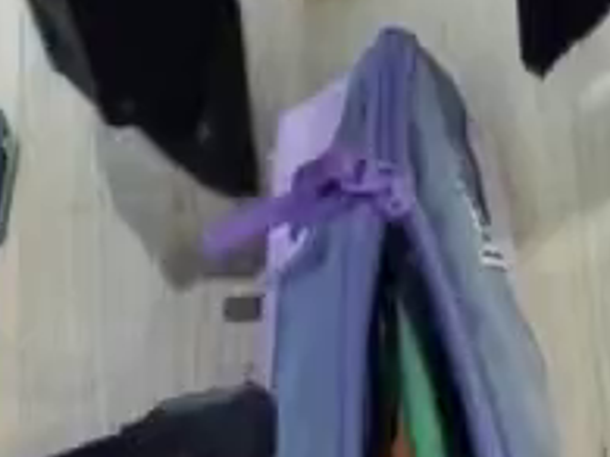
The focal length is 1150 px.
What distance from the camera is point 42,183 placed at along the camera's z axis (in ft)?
1.27

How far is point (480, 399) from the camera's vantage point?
277 mm

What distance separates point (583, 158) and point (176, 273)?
5.66 inches

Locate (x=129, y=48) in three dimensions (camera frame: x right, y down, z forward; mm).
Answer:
(-40, -43, 293)

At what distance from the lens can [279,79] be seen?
40.1cm

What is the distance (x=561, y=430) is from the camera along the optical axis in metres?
0.37

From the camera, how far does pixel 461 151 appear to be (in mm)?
331

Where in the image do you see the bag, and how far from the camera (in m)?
(408, 449), 0.290 m

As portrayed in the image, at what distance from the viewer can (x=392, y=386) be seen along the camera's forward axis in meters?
0.29

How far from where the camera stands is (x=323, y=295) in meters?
0.29

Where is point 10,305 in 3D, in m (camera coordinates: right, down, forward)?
(-0.088, 0.024, 0.375)

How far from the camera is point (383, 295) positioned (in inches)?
11.26
